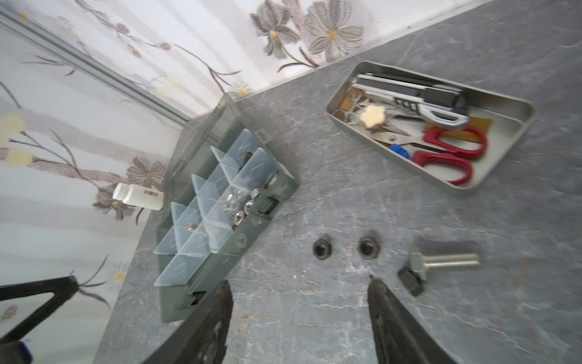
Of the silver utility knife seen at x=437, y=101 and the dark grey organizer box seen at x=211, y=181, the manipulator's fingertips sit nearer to the silver utility knife.
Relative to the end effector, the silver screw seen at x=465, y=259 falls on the right.
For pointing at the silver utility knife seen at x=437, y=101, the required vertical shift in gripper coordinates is up.
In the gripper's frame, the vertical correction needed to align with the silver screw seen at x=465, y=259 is 5 centimetres down.
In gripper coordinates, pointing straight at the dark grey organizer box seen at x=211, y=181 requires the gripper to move down.
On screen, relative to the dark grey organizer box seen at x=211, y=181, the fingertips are lower.
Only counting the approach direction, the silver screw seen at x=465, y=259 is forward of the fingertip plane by 6 centimetres.
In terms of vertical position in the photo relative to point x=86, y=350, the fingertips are further up.
